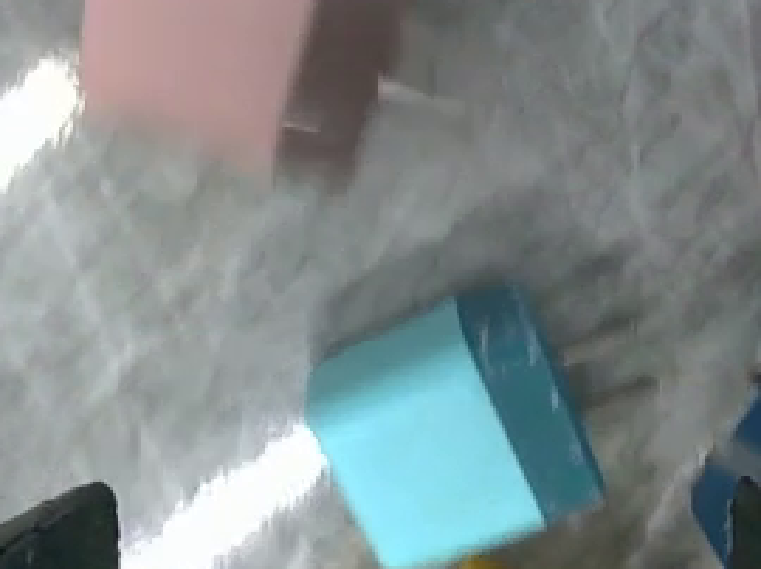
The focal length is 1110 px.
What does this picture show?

A close view of a shiny grey marbled surface with a teal plug-like block, a blurry pink one, part of a blue object at the right, and dark gripper tips at the lower edges.

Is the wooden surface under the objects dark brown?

No, it's grey and marbled.

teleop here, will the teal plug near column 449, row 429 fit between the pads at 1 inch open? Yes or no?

No

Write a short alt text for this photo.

Colourful plug-shaped objects on a glossy grey marbled surface.

